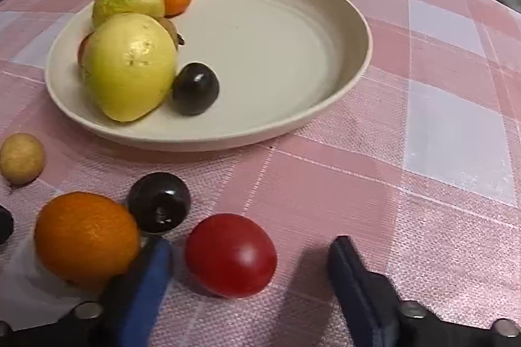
Question: Would a person carrying the tomato at 231,261 over to the orange at 87,239 have to move it toward the right or the left side of the photo?
A: right B: left
Answer: B

Question: Looking at the gripper camera image, is the tomato at 231,261 narrower than 7 cm?
A: Yes B: No
Answer: A

